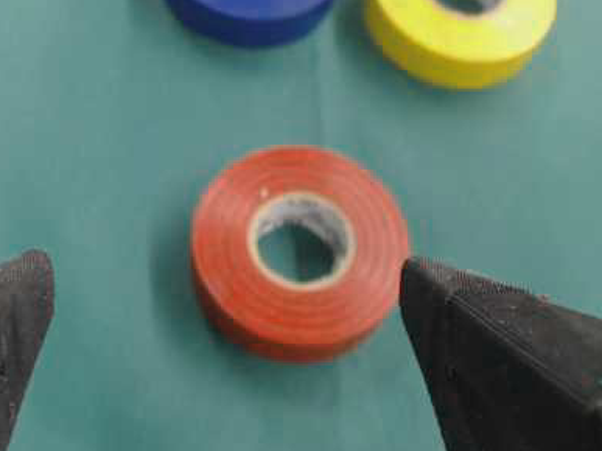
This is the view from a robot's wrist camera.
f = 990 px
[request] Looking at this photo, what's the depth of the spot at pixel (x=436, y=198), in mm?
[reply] roughly 372 mm
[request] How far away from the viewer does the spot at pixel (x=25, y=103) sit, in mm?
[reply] roughly 358 mm
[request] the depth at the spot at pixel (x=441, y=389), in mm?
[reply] roughly 150 mm
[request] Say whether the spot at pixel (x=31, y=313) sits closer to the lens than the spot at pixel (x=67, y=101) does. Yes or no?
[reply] yes
